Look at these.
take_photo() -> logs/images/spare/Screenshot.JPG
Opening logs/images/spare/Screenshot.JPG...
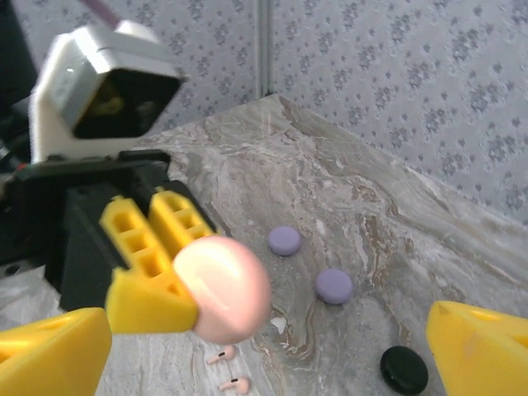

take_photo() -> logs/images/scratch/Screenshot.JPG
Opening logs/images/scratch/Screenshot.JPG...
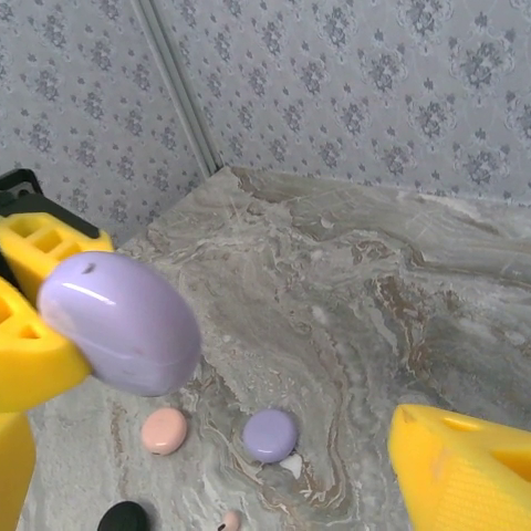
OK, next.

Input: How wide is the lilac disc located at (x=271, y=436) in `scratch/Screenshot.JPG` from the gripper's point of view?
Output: Close to 5.0 cm.
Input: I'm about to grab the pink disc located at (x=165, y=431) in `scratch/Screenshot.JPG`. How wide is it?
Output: Something like 4.8 cm.
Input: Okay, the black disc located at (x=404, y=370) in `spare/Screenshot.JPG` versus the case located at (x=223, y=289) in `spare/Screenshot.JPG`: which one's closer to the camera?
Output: The case is in front.
